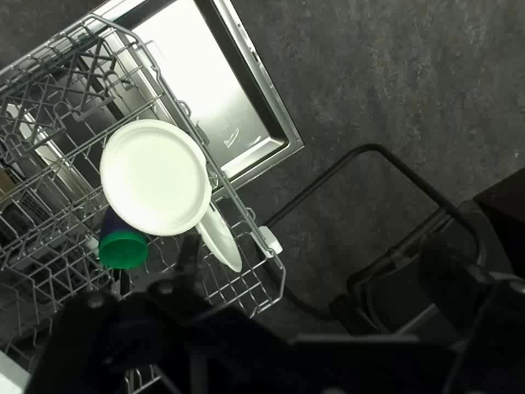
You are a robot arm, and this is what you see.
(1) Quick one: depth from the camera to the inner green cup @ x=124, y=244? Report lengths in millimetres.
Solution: About 664 mm.
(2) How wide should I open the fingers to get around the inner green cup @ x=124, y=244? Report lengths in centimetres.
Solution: About 7.6 cm.
